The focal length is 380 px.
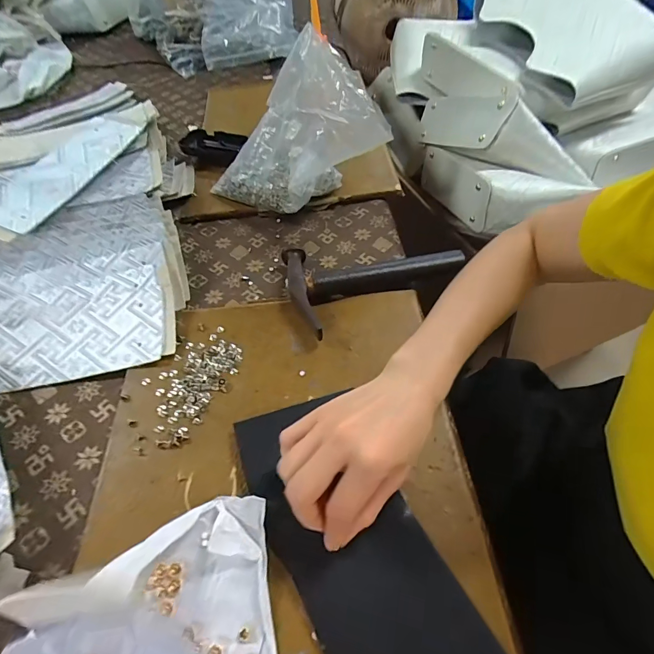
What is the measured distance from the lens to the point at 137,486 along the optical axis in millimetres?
329

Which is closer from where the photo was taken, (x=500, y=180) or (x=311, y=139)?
(x=311, y=139)

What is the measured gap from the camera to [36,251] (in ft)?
1.506

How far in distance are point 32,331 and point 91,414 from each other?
0.425 feet

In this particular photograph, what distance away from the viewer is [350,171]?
60.7cm

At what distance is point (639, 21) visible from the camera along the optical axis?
28.17 inches

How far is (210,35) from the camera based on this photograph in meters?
0.771

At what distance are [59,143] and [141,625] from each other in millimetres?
586

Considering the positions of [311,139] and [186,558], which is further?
[311,139]

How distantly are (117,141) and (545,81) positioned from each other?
0.706m

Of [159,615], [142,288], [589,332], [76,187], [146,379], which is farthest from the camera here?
[589,332]

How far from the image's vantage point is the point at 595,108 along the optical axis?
2.426 ft

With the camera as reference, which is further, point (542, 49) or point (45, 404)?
point (542, 49)

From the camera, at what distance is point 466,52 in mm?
746

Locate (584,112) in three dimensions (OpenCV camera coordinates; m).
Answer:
(0.508, -0.423, 0.755)

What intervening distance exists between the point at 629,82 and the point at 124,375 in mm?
967

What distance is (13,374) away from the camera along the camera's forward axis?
1.335 feet

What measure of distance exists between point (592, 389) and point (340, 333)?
346mm

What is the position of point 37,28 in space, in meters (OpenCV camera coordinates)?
(-0.718, -0.739, 0.946)

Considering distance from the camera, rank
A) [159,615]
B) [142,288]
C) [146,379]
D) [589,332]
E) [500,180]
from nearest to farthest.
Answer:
[159,615] → [146,379] → [142,288] → [500,180] → [589,332]

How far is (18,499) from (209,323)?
22.9 centimetres

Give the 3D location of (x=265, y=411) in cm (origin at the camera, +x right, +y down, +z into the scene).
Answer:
(-5.8, 8.0, 36.3)

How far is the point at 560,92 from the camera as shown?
68.4 centimetres
